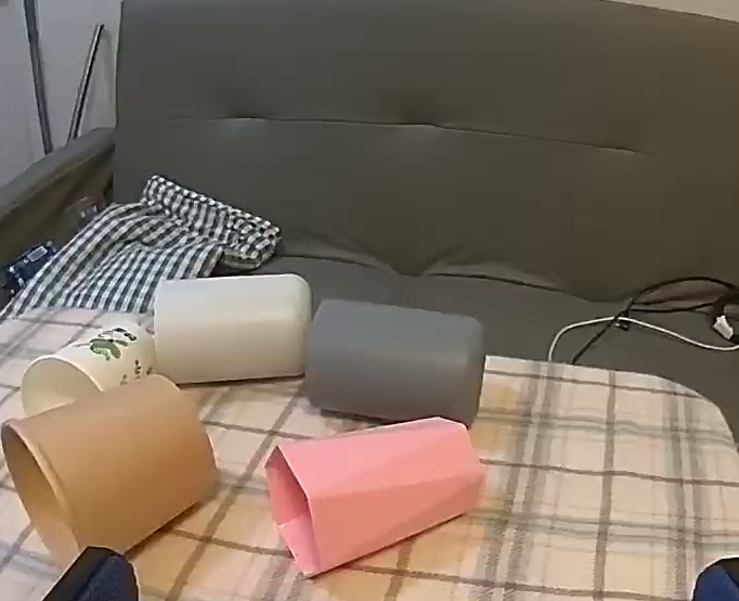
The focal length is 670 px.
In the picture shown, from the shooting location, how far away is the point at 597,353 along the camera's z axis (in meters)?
0.83

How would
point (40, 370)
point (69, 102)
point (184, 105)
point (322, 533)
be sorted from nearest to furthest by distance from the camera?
point (322, 533) → point (40, 370) → point (184, 105) → point (69, 102)

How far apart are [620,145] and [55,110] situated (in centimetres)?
111.9

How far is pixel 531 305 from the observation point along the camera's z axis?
0.94 m

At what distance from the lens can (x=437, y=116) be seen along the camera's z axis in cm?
96.5

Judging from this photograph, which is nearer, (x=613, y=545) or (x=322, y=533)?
(x=322, y=533)

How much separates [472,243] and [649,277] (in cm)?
27.3

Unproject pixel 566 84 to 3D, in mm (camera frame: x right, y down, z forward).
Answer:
(275, -314, 893)

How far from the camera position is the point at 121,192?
1.17 meters

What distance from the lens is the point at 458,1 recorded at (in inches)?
35.68

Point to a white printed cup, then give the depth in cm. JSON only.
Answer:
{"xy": [89, 365], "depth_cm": 36.0}

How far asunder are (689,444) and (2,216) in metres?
1.00

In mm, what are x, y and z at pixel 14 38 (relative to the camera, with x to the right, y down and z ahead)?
(-791, -593, 1256)

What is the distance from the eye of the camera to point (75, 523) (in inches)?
10.29

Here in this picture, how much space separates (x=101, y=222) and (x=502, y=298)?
62.0 centimetres

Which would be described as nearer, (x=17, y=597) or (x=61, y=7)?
(x=17, y=597)

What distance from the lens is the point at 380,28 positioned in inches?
37.45

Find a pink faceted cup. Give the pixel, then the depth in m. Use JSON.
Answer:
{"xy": [376, 493], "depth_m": 0.293}

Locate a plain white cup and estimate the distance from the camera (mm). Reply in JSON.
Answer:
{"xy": [232, 314], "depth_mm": 422}

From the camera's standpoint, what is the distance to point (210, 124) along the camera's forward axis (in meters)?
1.07

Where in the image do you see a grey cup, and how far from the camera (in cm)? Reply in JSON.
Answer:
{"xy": [394, 359], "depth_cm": 38.2}

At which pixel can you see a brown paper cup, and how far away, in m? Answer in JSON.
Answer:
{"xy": [111, 465], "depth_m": 0.283}
